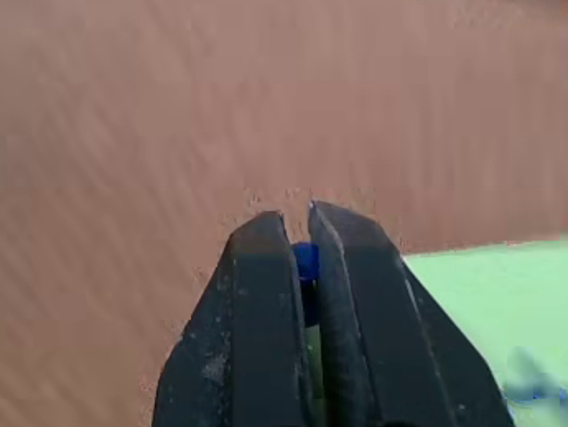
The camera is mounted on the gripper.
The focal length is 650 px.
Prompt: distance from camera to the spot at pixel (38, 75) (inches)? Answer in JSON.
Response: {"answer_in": 6.6}

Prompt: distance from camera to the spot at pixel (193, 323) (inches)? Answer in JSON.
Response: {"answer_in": 3.0}

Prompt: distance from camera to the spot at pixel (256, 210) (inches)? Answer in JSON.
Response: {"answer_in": 5.3}

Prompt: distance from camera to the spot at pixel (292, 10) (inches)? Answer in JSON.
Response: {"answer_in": 7.3}

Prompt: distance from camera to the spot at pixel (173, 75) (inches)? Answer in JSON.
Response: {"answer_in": 6.5}

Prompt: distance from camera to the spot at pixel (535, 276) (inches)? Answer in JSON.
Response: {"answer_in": 4.8}

